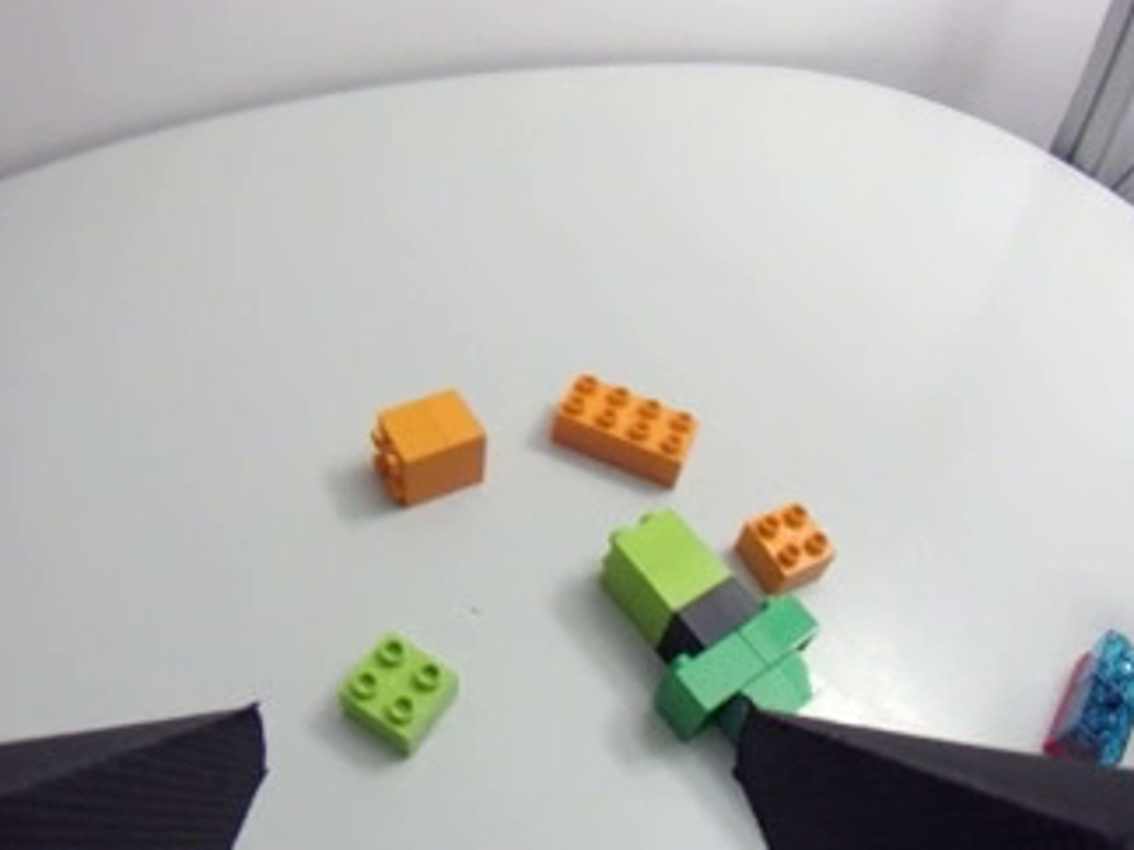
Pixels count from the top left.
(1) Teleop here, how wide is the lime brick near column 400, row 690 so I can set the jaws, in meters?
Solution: 0.033 meters
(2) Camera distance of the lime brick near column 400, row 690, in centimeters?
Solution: 27.4 centimeters
